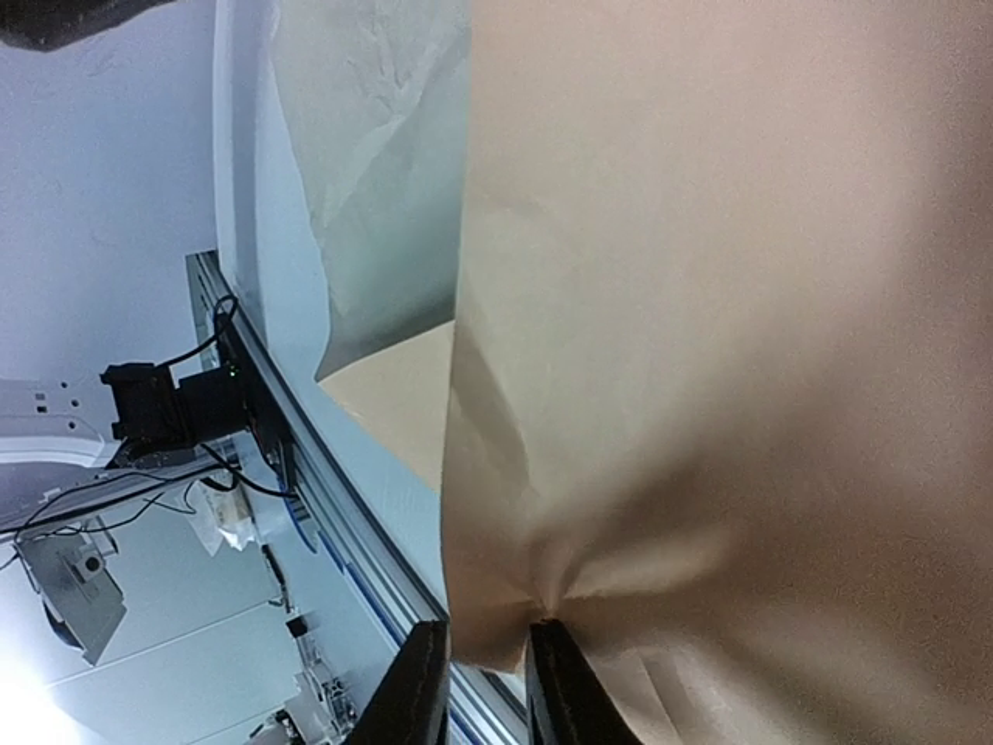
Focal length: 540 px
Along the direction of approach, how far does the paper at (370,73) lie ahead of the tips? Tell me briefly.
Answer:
Roughly 6.6 in ahead of the tips.
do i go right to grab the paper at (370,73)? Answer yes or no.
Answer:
no
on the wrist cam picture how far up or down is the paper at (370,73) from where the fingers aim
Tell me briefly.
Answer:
A correction of 4.4 in up.
